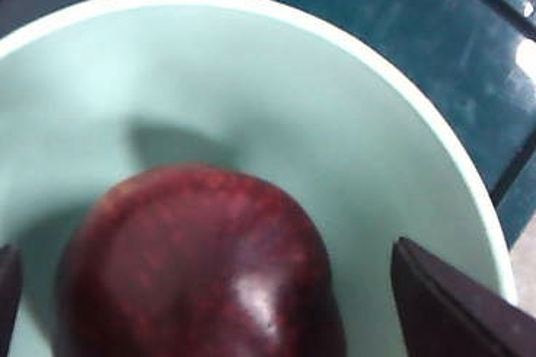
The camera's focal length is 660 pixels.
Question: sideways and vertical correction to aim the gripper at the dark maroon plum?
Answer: Left by 0.3cm, down by 0.2cm

